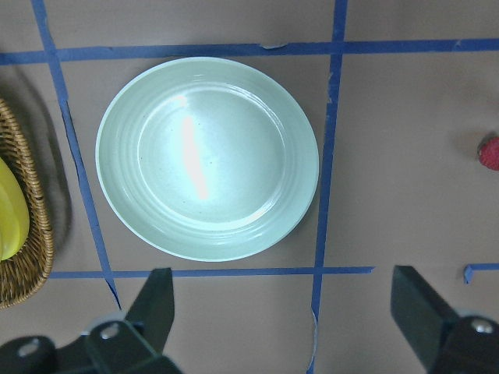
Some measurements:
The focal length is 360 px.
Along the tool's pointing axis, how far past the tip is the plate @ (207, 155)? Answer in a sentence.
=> The fingertips would come level with the plate @ (207, 155) after a forward move of 18.5 centimetres.
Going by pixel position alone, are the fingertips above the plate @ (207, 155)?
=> No.
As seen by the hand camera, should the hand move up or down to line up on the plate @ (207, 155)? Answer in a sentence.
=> In the wrist camera frame, the gripper points at the plate @ (207, 155) by going up.
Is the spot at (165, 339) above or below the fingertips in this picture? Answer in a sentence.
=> In the picture, the spot at (165, 339) is below the fingertips.
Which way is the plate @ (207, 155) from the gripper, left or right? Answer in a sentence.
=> Relative to my fingers, the plate @ (207, 155) is on my left.
